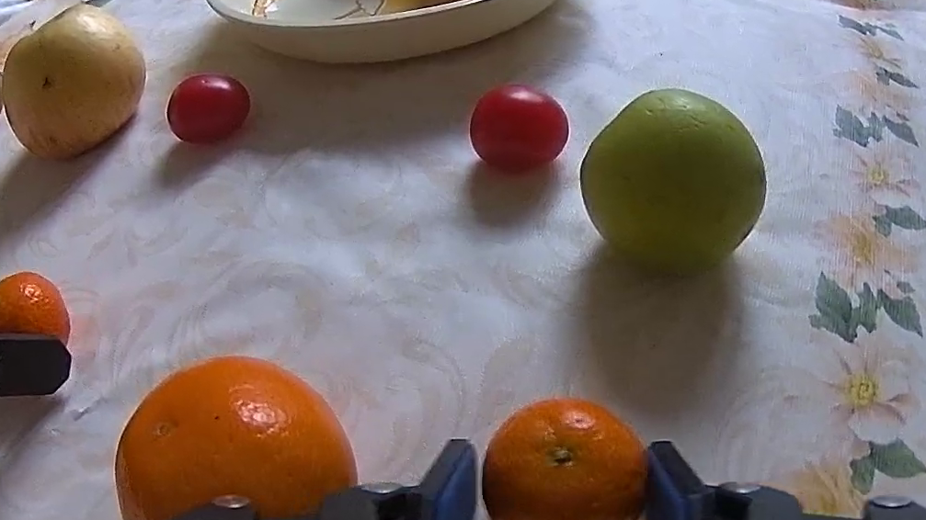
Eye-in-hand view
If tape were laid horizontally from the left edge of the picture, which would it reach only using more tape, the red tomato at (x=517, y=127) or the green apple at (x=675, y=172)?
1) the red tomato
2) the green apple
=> 2
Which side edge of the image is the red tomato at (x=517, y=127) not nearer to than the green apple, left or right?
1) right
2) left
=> 1
